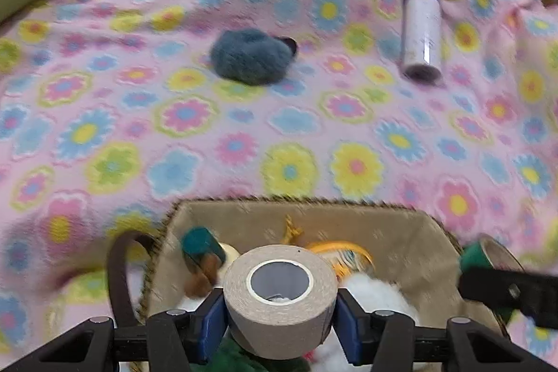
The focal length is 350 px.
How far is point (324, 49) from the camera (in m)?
0.52
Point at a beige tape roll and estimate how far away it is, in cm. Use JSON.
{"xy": [280, 308], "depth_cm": 12.7}
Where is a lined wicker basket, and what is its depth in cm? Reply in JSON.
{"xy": [426, 247], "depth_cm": 29.6}
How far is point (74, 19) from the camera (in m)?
0.41
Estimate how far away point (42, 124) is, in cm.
30.9
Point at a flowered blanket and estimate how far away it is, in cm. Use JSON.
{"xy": [233, 134], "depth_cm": 32.7}
